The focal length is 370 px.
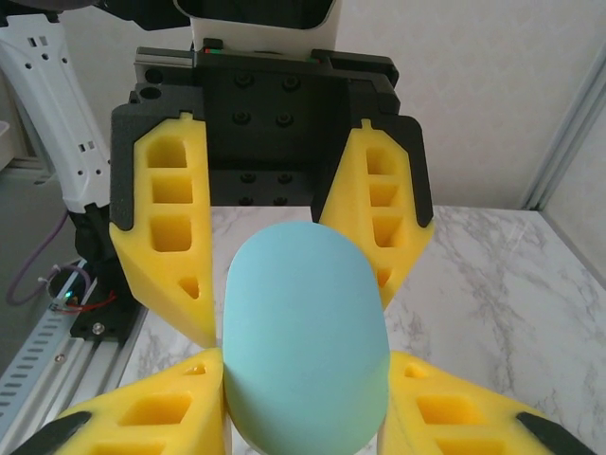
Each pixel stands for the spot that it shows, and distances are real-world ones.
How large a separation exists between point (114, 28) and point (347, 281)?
0.699 metres

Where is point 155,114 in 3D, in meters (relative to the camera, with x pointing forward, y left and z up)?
(0.108, 0.043, 0.034)

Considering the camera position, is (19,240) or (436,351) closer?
(436,351)

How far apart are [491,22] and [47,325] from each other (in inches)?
31.34

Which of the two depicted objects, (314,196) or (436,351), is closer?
(314,196)

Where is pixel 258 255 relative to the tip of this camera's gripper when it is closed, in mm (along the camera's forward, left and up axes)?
(4, 12, 29)

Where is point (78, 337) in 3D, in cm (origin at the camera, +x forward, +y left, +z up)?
(46.1, 28.0, -13.4)

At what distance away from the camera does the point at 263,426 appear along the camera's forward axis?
0.256ft

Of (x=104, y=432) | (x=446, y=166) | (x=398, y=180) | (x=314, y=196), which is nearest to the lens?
(x=104, y=432)

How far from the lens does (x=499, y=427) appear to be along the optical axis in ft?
0.195

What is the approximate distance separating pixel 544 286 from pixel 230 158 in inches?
24.52

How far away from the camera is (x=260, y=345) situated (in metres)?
0.084

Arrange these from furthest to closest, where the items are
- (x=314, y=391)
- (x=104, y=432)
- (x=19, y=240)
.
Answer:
(x=19, y=240)
(x=314, y=391)
(x=104, y=432)

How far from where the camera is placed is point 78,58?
0.640 m

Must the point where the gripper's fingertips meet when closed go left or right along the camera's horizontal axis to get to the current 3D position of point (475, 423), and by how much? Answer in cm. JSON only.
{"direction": "right", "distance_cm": 3.0}

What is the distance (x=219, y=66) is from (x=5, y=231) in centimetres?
66.4

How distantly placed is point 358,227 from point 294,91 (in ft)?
0.184

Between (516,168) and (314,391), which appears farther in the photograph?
(516,168)

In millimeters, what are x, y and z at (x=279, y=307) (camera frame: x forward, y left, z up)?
(89, 6, -18)

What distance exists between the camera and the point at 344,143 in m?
0.129

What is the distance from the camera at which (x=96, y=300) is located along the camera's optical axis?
0.492 m

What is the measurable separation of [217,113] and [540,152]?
82.2 centimetres

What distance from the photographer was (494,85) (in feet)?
2.213

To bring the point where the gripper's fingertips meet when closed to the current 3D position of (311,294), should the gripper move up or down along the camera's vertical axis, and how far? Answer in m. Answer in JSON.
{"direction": "up", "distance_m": 0.020}

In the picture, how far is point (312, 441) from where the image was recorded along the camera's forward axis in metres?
0.078

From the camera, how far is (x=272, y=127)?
0.143 meters

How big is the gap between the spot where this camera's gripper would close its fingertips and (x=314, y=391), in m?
0.013
